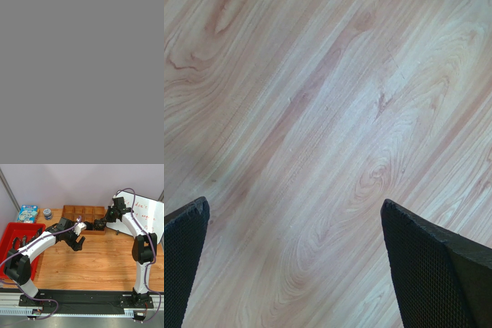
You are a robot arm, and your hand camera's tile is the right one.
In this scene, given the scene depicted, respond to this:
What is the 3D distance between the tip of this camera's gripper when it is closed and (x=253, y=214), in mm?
134

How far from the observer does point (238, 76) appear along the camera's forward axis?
248 millimetres

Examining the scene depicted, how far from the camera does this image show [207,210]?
14.0 cm

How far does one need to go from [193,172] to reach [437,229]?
21.0 centimetres

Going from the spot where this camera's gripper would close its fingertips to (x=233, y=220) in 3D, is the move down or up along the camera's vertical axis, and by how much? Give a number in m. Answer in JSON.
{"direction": "down", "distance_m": 0.031}

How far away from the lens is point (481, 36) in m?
0.301

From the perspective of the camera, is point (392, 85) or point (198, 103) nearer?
point (198, 103)

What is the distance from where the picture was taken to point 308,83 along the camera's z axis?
0.868 ft

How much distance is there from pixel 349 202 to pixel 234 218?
0.364ft

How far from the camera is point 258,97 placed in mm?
255

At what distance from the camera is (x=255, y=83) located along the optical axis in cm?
25.2

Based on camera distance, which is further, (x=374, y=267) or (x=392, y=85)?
(x=374, y=267)

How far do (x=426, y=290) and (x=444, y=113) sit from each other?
9.30 inches

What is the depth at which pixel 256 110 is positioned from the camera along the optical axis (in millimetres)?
256

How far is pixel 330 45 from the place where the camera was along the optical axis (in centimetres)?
26.5

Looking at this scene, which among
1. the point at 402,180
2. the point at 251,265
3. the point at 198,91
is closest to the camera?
the point at 198,91

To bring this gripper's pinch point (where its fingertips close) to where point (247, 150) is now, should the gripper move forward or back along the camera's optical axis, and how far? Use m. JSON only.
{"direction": "forward", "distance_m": 0.111}

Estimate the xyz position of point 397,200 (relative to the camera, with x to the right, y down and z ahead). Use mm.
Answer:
(69, 37, 304)

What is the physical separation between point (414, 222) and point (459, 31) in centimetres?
25.0

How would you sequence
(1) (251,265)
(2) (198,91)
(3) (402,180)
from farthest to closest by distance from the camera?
(3) (402,180), (1) (251,265), (2) (198,91)

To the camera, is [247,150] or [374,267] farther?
[374,267]

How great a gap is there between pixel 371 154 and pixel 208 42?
176 mm

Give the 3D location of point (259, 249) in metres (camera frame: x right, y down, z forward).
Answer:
(-0.066, 0.081, 0.274)

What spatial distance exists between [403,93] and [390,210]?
0.589ft

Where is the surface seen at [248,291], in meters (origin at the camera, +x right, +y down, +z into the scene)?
(-0.077, 0.124, 0.278)

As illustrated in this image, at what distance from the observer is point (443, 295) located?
89 millimetres

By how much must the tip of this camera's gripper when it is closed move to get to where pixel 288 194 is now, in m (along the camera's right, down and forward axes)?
(-0.020, 0.008, 0.126)
